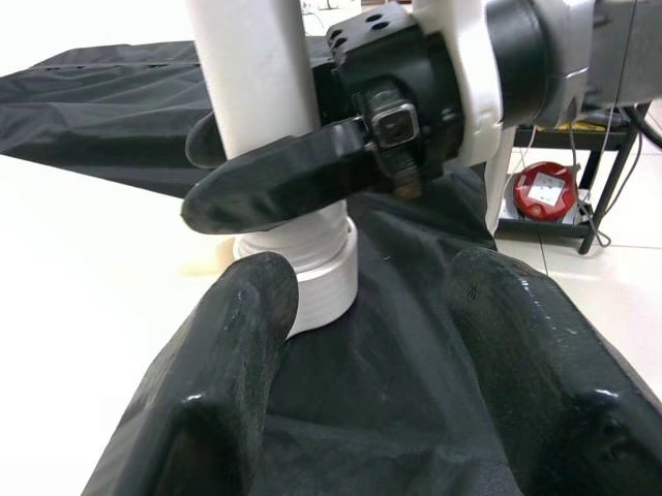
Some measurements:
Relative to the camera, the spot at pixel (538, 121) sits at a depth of 14.7 centimetres.
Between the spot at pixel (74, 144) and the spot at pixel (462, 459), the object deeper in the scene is the spot at pixel (74, 144).
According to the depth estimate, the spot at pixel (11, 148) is 30.8 centimetres from the camera.
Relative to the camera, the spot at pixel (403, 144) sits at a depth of 12.8 centimetres.
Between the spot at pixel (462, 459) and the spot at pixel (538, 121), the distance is 11.6 centimetres.
